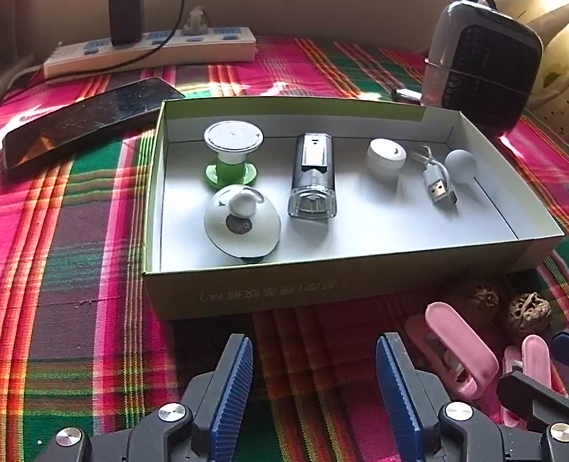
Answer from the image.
(1) I'd like the distance from the camera to point <146, 109>. Answer in mm. Number only.
Solution: 263
(2) Q: distance between point <359, 143> and point <211, 356> (mm)? Number only.
Solution: 196
(3) which is deeper point <211, 356> or point <255, 177>
Solution: point <255, 177>
(4) How far is point <84, 357> from me, looking through this camera (mm)? Number only.
Solution: 136
(5) Along the viewing direction, how far away is point <526, 376> (mm)? Number only.
Solution: 115
(6) From the camera's point of view, is point <327, 152> more than 150 mm away? Write 1 for yes and 0 for no.
Solution: 1
